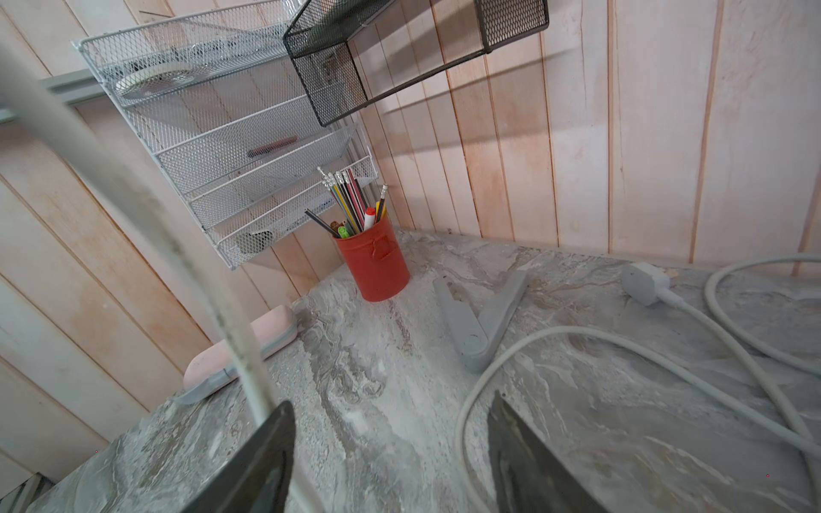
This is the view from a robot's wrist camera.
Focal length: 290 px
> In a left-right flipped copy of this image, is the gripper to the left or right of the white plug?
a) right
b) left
a
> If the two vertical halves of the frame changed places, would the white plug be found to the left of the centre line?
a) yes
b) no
a
